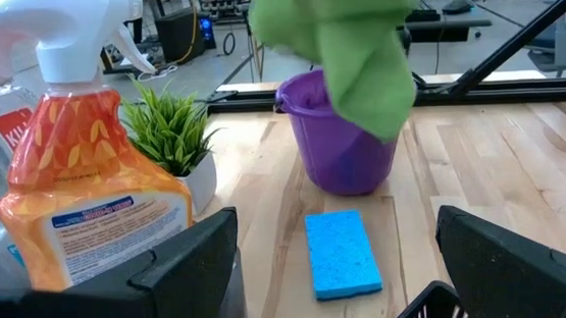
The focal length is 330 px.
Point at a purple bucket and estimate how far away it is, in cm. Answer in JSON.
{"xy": [348, 143], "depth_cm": 36.0}
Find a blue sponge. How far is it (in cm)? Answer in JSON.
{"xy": [343, 253], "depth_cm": 33.1}
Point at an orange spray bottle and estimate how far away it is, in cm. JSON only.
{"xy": [76, 179], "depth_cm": 20.0}
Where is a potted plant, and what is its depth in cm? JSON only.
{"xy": [173, 138], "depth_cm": 36.4}
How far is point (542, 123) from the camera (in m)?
0.541
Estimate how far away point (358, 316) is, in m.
0.287
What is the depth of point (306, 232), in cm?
38.3
